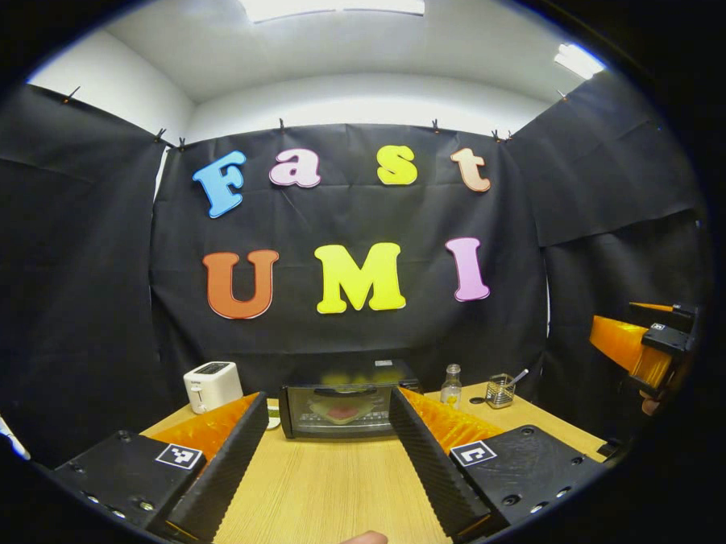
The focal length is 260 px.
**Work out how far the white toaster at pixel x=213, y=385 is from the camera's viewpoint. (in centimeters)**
Estimated at 59.7 centimeters.

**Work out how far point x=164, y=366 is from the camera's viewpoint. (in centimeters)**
I'd say 82.9 centimeters.

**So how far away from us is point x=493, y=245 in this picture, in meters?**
1.081 meters or so.

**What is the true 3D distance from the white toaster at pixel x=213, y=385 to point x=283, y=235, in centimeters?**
Close to 70.1 centimeters.

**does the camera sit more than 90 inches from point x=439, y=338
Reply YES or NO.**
NO

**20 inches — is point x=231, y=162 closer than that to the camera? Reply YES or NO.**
NO

